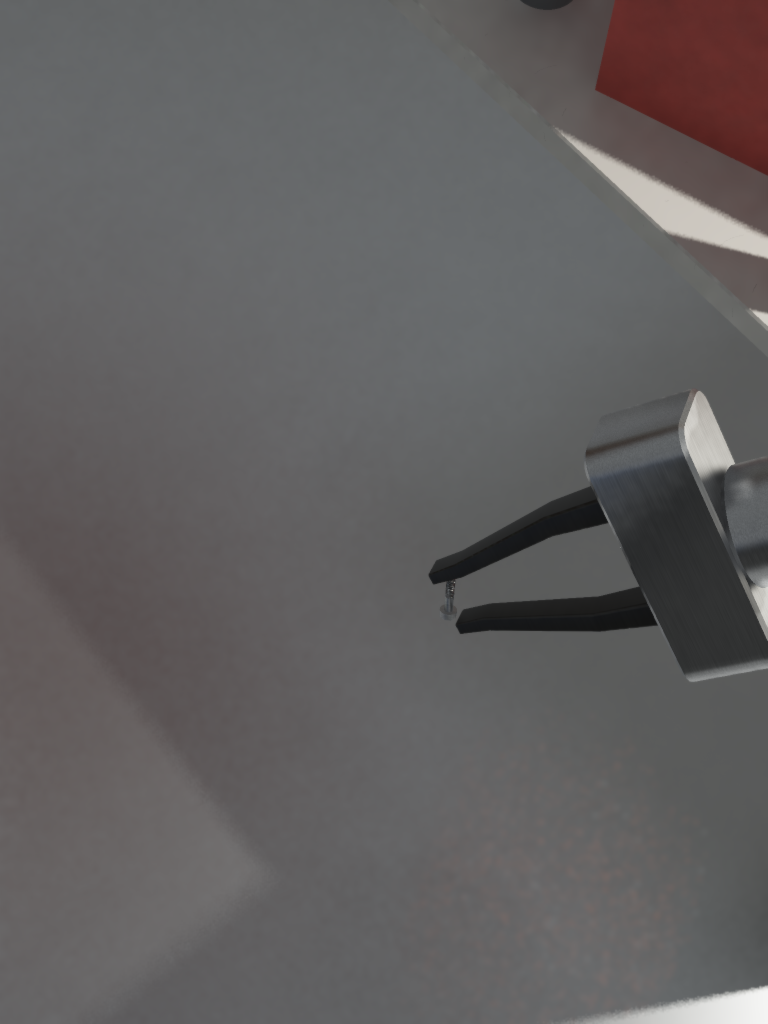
- Of the surface at (350,70) and the bolt at (448,608), which sits deeper in the scene? Answer in a sentence.
- Out of the surface at (350,70) and the bolt at (448,608), the one further from the camera is the surface at (350,70).
- Is distance camera to the surface at (642,845) smaller than 0.7 m? (yes/no)
- no
- Need depth of the surface at (447,625) from the camera. Give it in m. Answer in a sentence.
- The surface at (447,625) appears at a camera distance of 1.69 m.
- Let me know the depth of the surface at (207,657). Give it in m. Answer in a sentence.
- The surface at (207,657) appears at a camera distance of 1.66 m.
- Which object, the surface at (703,9) or the surface at (152,906), has more distance to the camera? Answer in a sentence.
- Given the surface at (703,9) and the surface at (152,906), the farther one from the lens is the surface at (152,906).
- Compute the depth of the surface at (695,840) in camera coordinates. Give it in m. Answer in a sentence.
- From where the picture was taken, the surface at (695,840) is about 1.59 m away.
